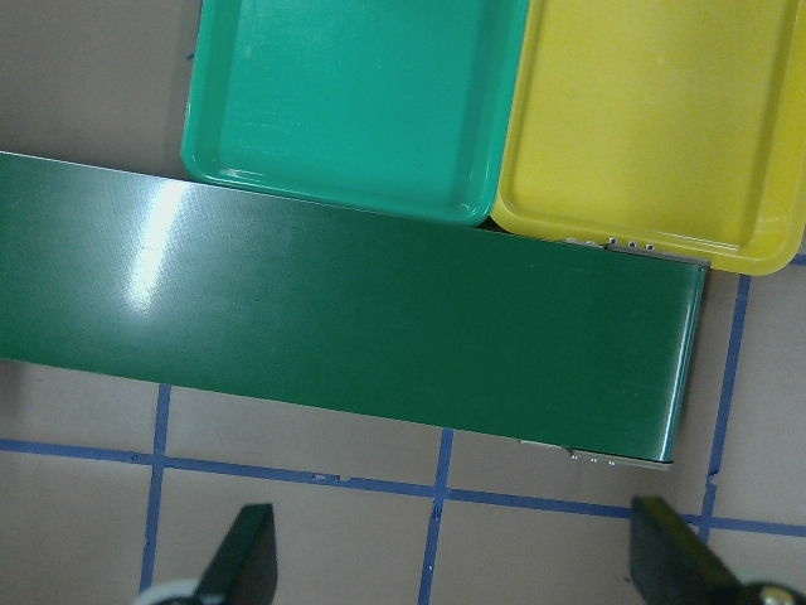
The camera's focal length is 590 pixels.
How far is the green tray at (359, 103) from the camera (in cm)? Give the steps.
Actual size ≈ 24.9 cm
Edges: (193, 66), (507, 114)
Size in the image = sqrt((507 - 193)^2 + (114 - 66)^2) = 318 px
Depth = focal length * actual size / size in the image = 590 * 24.9 / 318 = 46.2 cm
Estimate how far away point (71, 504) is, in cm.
50.5
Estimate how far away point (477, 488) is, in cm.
51.0
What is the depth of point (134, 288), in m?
0.426
